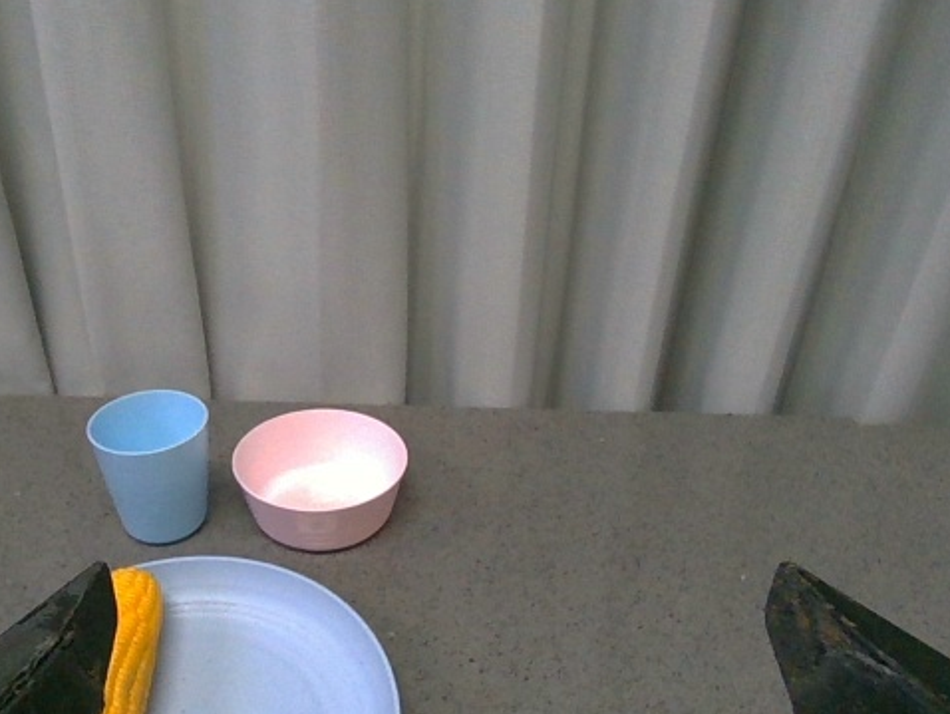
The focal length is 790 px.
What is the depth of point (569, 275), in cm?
66.7
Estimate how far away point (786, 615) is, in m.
0.10
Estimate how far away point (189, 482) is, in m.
0.51
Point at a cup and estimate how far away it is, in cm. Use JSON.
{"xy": [142, 460], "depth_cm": 48.3}
